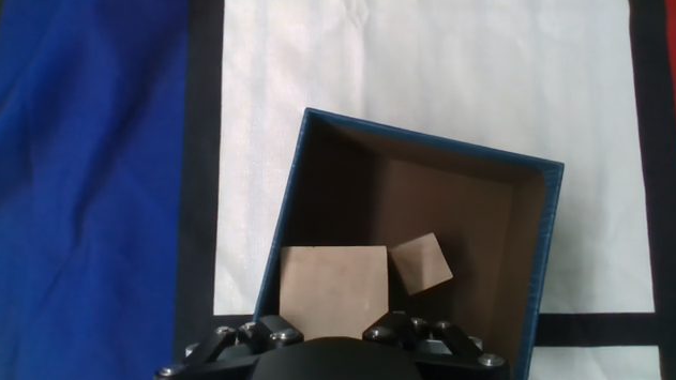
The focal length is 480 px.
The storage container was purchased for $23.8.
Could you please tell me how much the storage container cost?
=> The storage container cost $23.8.
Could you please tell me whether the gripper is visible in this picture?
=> Yes, part of the gripper can be seen.
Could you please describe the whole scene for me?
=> An open box with blue edges and a brown interior sits on a cloth with blue, black and white areas, and a bit of red at one edge. Inside the box are two pale tan blocks, one larger than the other. A dark gripper reaches in from the bottom of the view.
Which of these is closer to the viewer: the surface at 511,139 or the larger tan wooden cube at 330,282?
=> The larger tan wooden cube at 330,282
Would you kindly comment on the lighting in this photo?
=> The lighting is rather dim, with deep shadows in part of the interior of the container.
